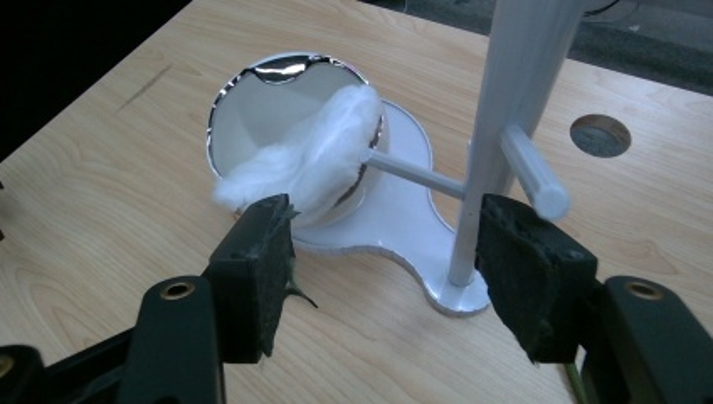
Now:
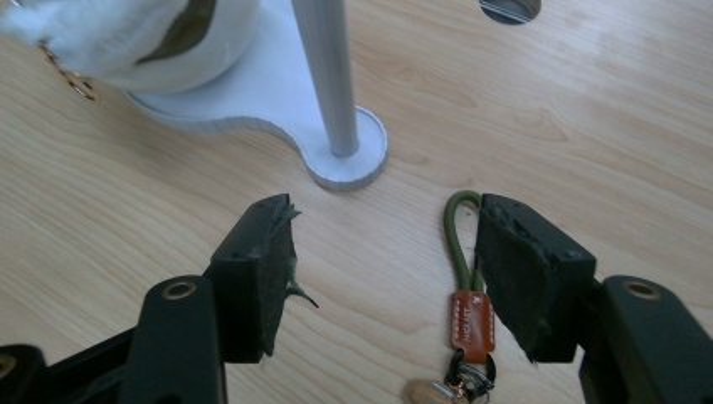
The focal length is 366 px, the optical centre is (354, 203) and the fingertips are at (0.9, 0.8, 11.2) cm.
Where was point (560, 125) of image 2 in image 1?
[668, 257]
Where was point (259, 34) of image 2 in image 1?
[382, 180]
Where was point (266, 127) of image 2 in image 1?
[387, 253]
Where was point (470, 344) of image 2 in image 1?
out of view
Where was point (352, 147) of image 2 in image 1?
[468, 278]
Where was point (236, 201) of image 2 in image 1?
[360, 321]
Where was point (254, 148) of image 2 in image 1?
[376, 273]
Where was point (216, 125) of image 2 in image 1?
[343, 251]
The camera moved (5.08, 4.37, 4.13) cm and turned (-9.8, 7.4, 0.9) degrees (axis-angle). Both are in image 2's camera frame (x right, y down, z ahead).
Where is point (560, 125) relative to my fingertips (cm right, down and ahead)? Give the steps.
In image 1: (668, 257)
Lens distortion: small
Corrected for the turn = (668, 257) rotated by (9.8, -7.4, -0.9) degrees = (592, 188)
Parallax in y = 188 - 125 = 63 px
Pixels from centre = 188 - 203 = -15 px
Depth = (focal length × move down - pixels from centre × move ahead) / parallax = (366 × 4.37 - (-15) × 4.13) / 63 = (1599.42 - (-61.95)) / 63 = 1661.37 / 63 = 26.4 cm
Right of the camera = (x - centre x) × depth / focal length = (560 - 354) × 26.4 / 366 = 14.9 cm
Down from the camera = (y - centre y) × depth / focal length = (125 - 203) × 26.4 / 366 = -5.6 cm
From the fingertips = (right, down, depth) - fingertips = (14.9, -5.6, 26.4) - (0.9, 0.8, 11.2) = (14.0, -6.4, 15.2) cm
Is that point where the fingertips would close? no
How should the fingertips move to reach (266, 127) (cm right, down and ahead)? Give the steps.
In image 1: (387, 253)
Lens distortion: small
Corrected for the turn = (387, 253) rotated by (9.8, -7.4, -0.9) degrees = (340, 190)
Parallax in x = 340 - 266 = 74 px
Pixels from centre = 340 - 354 = -14 px
Depth = (focal length × move right - pixels from centre × move ahead) / parallax = (366 × 5.08 - (-14) × 4.13) / 74 = (1859.28 - (-57.82)) / 74 = 1917.1 / 74 = 25.9 cm
Right of the camera = (x - centre x) × depth / focal length = (266 - 354) × 25.9 / 366 = -6.2 cm
Down from the camera = (y - centre y) × depth / focal length = (127 - 203) × 25.9 / 366 = -5.4 cm
From the fingertips = (right, down, depth) - fingertips = (-6.2, -5.4, 25.9) - (0.9, 0.8, 11.2) = (-7.1, -6.2, 14.7) cm
Is that point where the fingertips would close? no
